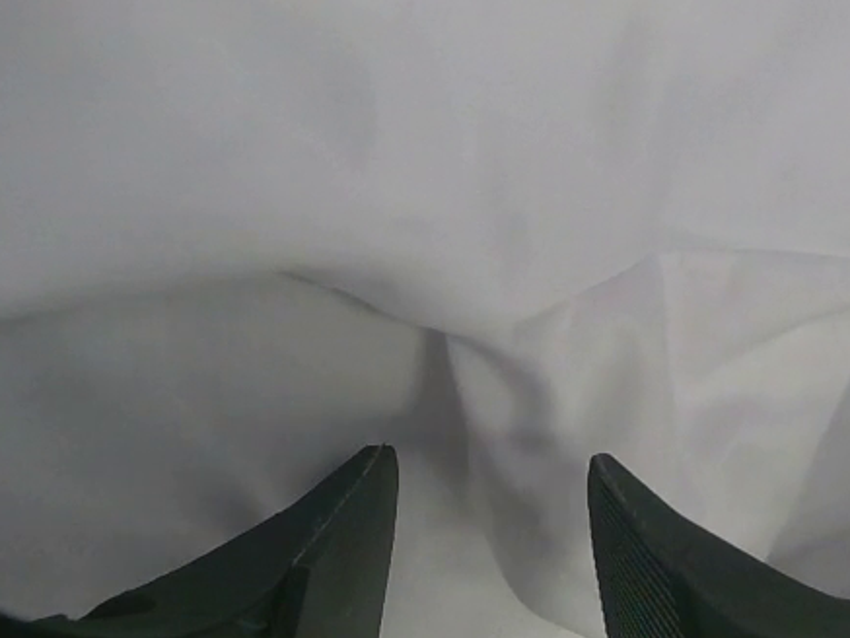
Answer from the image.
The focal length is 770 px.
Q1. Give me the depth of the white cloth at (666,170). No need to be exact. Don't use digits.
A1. seven inches

